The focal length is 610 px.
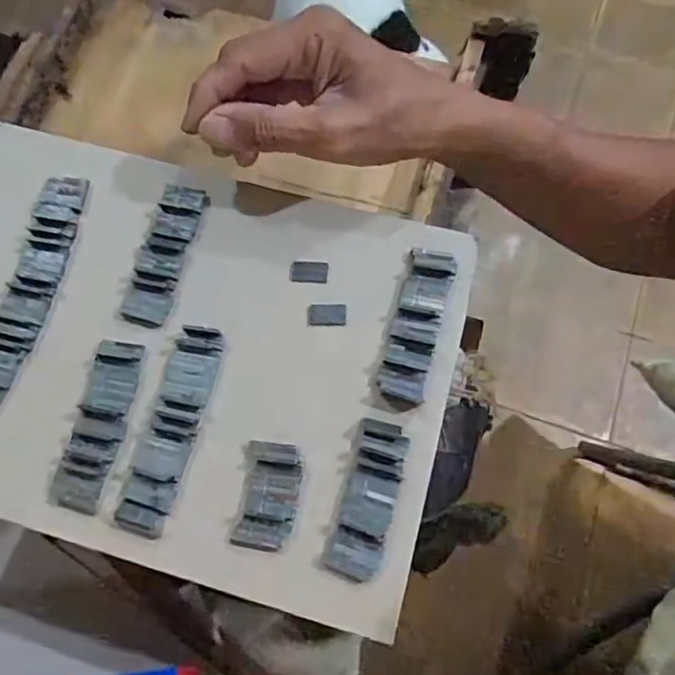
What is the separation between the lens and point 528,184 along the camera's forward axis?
1.272 ft

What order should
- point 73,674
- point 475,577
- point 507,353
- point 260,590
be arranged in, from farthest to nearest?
point 507,353 > point 475,577 > point 73,674 > point 260,590

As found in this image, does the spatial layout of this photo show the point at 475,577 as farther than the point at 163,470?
Yes

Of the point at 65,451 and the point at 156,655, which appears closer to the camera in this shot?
the point at 65,451

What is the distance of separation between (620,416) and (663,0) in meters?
0.901

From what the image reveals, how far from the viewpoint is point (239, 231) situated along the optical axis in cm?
34.1

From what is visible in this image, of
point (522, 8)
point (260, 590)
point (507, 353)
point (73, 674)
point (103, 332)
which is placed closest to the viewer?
point (260, 590)

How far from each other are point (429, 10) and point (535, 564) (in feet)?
3.565

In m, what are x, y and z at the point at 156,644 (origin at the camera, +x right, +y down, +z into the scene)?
(-0.110, 0.187, 0.379)

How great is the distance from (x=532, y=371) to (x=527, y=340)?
5.5 cm

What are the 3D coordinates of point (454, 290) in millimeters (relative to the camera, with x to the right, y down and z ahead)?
(61, -25, 322)

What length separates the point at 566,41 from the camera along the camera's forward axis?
4.131 feet

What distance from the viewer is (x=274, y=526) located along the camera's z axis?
0.290 metres

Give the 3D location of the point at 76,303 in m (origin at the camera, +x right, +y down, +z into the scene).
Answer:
(-0.141, -0.019, 0.329)

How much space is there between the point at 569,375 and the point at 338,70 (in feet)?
2.978

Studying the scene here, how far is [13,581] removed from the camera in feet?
1.245

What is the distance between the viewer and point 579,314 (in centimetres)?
110.2

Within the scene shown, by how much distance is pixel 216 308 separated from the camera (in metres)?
0.325

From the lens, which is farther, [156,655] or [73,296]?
[156,655]

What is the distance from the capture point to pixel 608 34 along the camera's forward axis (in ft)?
4.174

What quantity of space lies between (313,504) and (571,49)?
1.296 meters

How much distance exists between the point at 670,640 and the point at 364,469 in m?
0.392

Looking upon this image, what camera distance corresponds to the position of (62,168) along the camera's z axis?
1.143 ft
